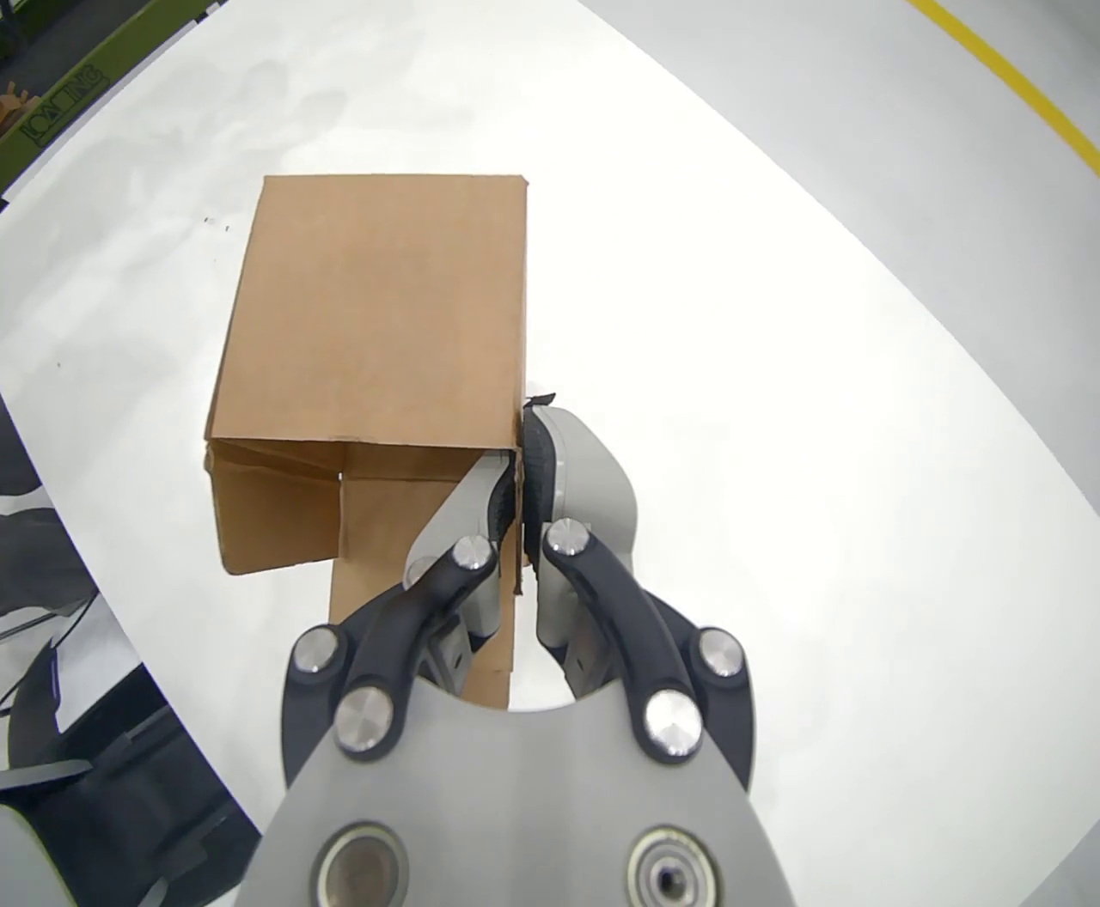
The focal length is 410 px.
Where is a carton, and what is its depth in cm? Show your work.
Pixel: (372, 360)
Endpoints: (213, 397), (523, 399)
Span in the image = √((523 − 213)² + (399 − 397)²) = 310 px
Real span ≈ 8.0 cm
Distance = focal length × real span / span in the image = 410 × 8.0 / 310 = 10.6 cm
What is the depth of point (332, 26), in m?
0.335
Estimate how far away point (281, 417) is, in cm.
10.4
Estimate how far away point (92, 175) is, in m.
0.335
